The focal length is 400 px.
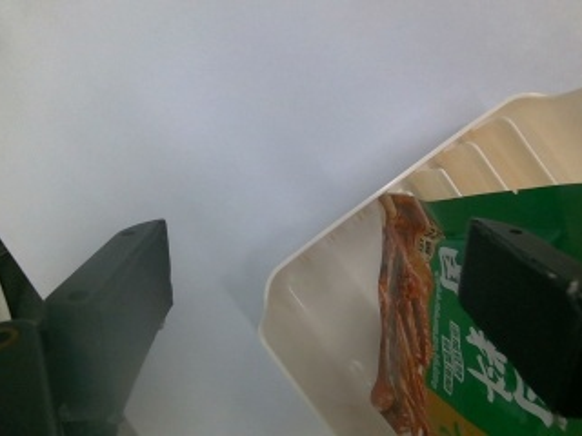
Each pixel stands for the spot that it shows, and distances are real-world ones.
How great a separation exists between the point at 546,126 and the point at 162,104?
0.891ft

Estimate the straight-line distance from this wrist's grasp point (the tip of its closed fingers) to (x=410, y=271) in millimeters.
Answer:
137

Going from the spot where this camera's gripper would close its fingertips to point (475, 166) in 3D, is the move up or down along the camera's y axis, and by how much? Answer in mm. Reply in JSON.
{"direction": "up", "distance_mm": 40}

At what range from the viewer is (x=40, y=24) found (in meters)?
0.309

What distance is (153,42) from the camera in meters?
0.305

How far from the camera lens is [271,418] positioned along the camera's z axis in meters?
0.317

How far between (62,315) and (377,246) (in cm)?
25.9

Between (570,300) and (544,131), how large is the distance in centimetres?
23.9

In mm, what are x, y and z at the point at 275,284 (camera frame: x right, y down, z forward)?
(-11, 47, 279)

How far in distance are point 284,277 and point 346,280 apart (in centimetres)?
4.7

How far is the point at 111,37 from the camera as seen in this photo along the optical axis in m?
0.306

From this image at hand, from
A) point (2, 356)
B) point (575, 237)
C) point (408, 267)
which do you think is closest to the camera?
point (2, 356)

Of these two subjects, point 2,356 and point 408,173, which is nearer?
point 2,356

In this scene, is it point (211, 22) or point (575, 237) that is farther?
point (211, 22)

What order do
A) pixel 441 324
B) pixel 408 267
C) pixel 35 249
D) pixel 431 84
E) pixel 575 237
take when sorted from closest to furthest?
1. pixel 575 237
2. pixel 441 324
3. pixel 408 267
4. pixel 431 84
5. pixel 35 249

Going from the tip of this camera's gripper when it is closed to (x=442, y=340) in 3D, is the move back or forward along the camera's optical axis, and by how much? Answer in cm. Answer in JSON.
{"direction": "forward", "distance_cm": 8.2}

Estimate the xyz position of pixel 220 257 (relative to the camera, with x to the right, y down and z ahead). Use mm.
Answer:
(-55, 31, 312)

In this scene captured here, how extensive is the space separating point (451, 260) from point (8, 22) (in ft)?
1.221

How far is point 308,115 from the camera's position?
30.3 cm

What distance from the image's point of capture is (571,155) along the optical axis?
0.260 meters

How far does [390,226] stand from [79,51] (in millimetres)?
277

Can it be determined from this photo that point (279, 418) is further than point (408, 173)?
Yes

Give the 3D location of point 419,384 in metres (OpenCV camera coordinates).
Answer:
(0.072, 0.094, 0.224)

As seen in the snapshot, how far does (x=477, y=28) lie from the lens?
11.67 inches

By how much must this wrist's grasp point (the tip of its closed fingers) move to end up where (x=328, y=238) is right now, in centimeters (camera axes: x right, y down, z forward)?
(2.2, 0.9, 18.9)

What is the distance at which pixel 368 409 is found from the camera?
0.993ft

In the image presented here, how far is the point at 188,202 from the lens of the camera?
1.019ft
